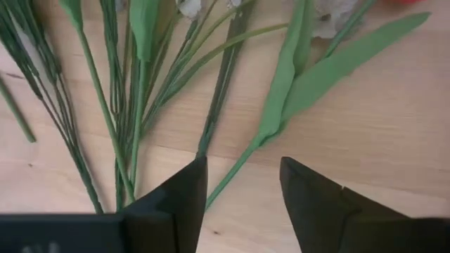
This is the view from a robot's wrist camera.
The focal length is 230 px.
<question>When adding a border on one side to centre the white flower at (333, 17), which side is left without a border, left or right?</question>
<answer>Left.</answer>
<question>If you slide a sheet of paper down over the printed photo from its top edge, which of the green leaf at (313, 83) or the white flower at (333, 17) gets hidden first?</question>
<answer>The white flower.</answer>
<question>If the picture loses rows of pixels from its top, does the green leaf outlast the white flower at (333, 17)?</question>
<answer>Yes.</answer>
